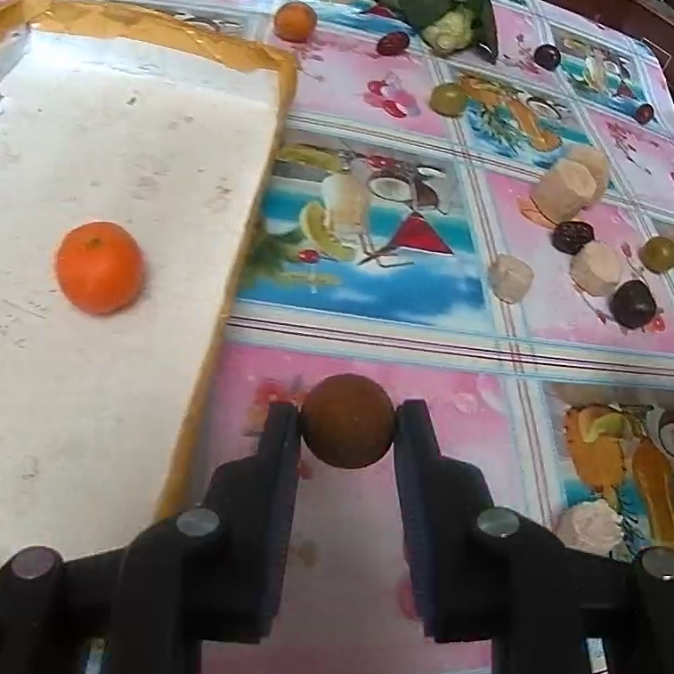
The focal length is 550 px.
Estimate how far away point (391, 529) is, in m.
0.177
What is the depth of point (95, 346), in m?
0.190
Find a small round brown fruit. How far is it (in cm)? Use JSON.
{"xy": [345, 411], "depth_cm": 11.4}
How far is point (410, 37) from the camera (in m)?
0.451
